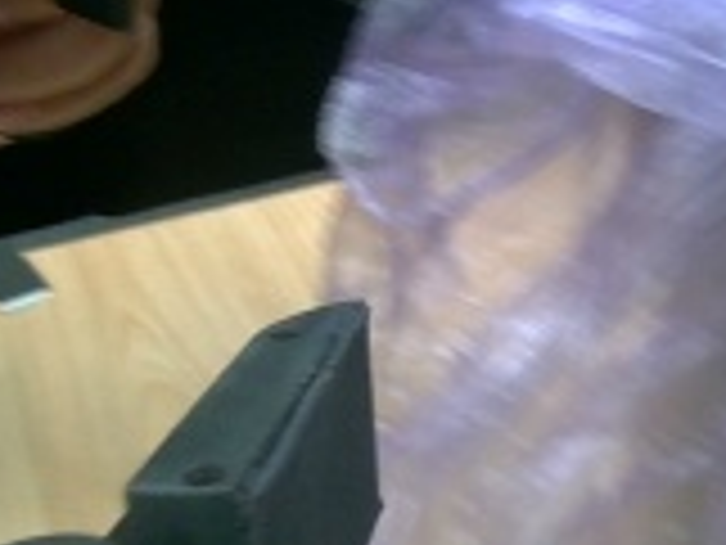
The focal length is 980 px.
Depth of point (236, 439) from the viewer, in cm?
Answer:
7.8 centimeters.
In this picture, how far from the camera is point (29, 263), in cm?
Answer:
46.1 centimeters.
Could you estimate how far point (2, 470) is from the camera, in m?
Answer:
0.358 meters.
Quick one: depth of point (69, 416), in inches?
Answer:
14.9 inches.
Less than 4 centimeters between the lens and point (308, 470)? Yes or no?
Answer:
No.
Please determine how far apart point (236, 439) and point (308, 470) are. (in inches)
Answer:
0.3 inches.
